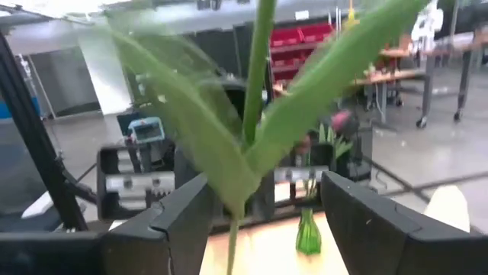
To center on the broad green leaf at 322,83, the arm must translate right.
